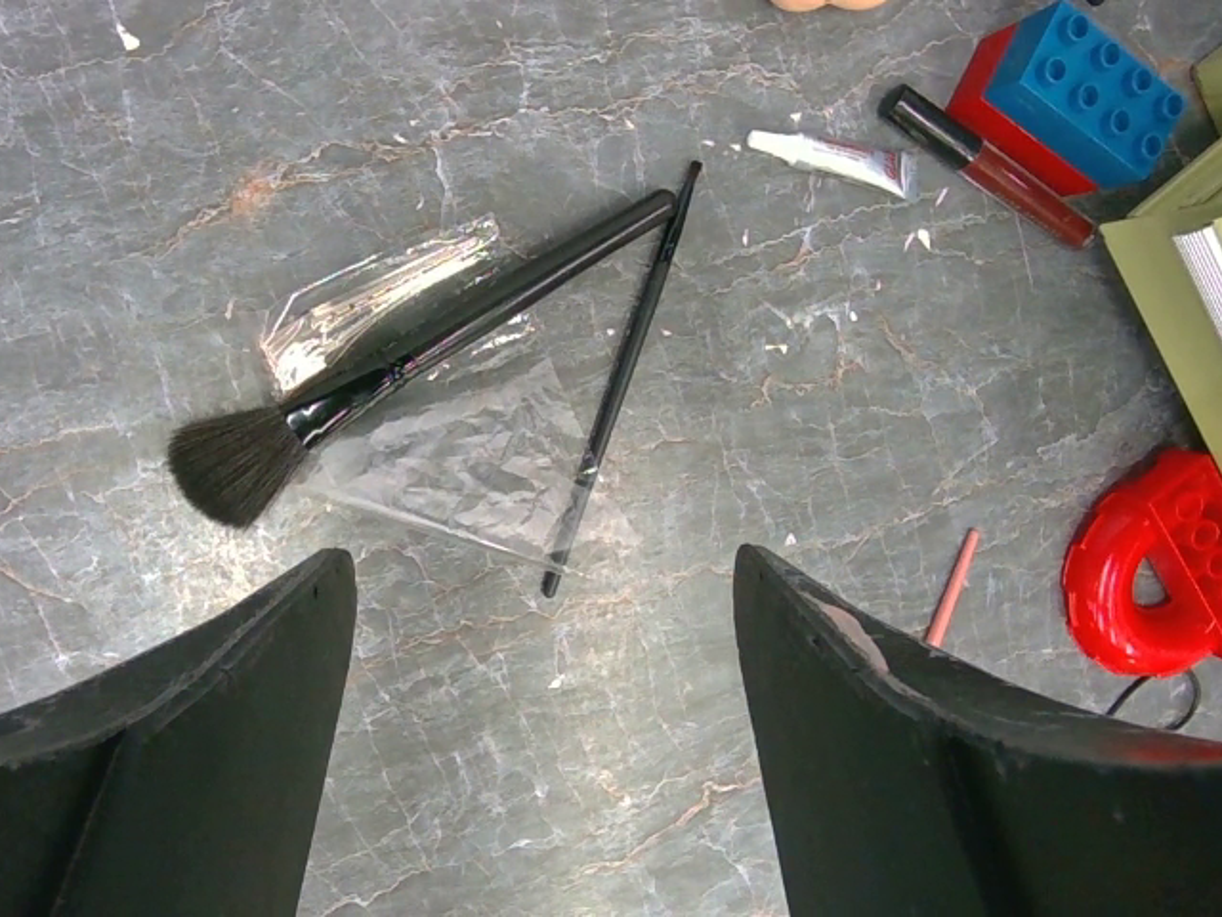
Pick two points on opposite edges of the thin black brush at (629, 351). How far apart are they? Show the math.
Real size ≈ 16.6 cm
Endpoints: (542, 594), (698, 160)
Apparent size = √((698 - 542)² + (594 - 160)²) = 461 px
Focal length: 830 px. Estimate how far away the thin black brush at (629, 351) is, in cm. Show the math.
Depth = focal length × real size / apparent size = 830 × 16.6 / 461 = 29.9 cm
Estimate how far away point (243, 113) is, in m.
0.261
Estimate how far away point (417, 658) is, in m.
0.297
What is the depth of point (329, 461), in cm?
28.1
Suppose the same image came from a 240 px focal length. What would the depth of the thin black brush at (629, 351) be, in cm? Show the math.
Depth = focal length × real size / apparent size = 240 × 16.6 / 461 = 8.6 cm
